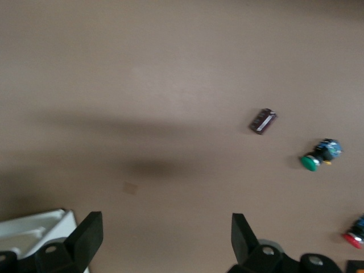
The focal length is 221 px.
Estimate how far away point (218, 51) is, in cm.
44.6
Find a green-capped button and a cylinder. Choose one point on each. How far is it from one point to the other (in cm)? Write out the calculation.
Green-capped button: pixel (318, 156), depth ≈ 47.0 cm
Cylinder: pixel (262, 121), depth ≈ 45.0 cm
Difference in the image plane ≈ 14.9 cm
Depth difference = 47.0 - 45.0 = 2.0 cm
Distance = √(difference in the image plane² + depth difference²) = √(14.9² + 2.0²) = 15.0 cm
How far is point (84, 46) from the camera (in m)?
0.427
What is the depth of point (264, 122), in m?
0.449
